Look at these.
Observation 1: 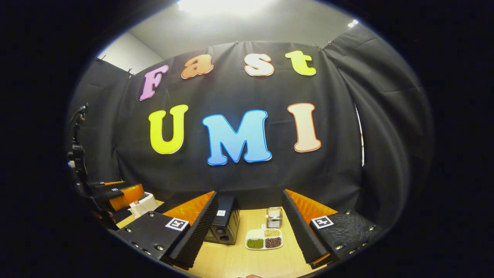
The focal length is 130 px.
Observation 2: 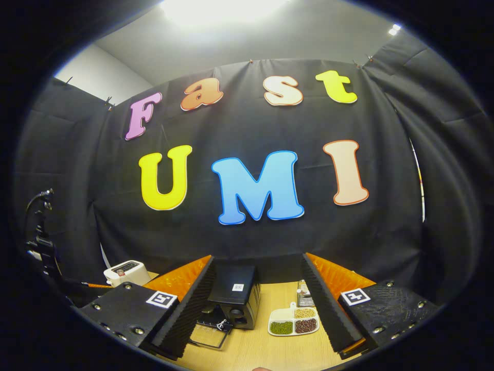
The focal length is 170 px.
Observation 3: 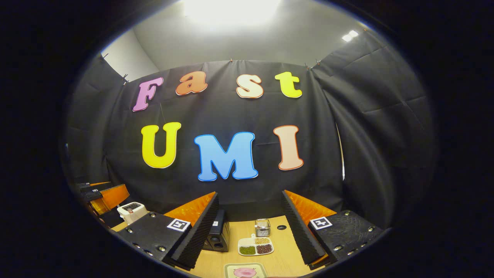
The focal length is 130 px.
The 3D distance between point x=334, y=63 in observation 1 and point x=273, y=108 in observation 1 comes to 73.5 centimetres.
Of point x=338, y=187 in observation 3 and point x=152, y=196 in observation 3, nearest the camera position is point x=152, y=196 in observation 3.
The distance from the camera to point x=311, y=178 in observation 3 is 70.4 centimetres.
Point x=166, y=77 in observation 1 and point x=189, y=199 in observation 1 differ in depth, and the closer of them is point x=189, y=199 in observation 1.
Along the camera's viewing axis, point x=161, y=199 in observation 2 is 67.8 centimetres out.
